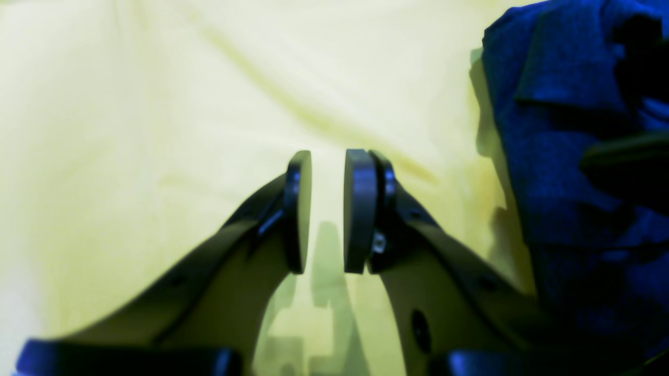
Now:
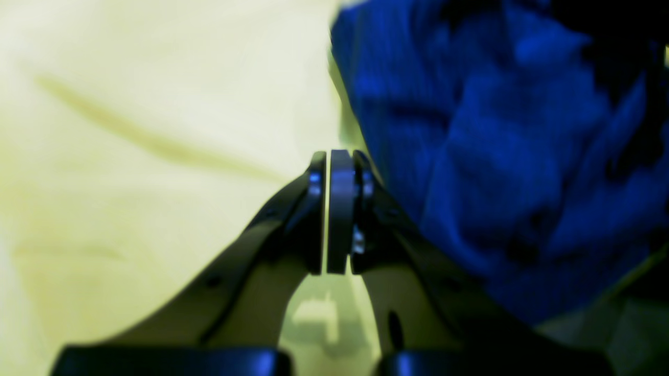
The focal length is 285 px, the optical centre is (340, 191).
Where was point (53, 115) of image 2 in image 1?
[227, 73]
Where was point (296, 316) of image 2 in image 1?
hidden
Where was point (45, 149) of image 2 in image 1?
[215, 99]
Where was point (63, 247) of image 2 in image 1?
[212, 186]
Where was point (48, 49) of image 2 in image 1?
[234, 18]
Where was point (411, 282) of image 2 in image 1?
on the gripper
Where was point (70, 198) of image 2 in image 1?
[227, 146]
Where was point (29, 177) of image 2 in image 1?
[197, 120]
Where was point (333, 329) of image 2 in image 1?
hidden
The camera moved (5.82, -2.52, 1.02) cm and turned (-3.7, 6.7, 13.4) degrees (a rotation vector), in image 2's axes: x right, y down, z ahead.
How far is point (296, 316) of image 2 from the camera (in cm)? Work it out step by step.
Same point in image 1: hidden, so can't triangulate
Depth: about 16.3 cm
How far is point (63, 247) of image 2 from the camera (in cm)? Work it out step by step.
Same point in image 1: (212, 186)
Lens distortion: small
Without the rotation = (212, 186) rotated by (3.7, -6.7, -13.4) degrees = (170, 203)
Disparity in x = 170 - 63 = 107 px
Pixels from centre = 170 - 340 = -170 px
Depth = (focal length * move right - pixels from centre * move ahead) / disparity = (285 * 5.82 - (-170) * 1.02) / 107 = (1658.7 - (-173.4)) / 107 = 1832.1 / 107 = 17.1 cm
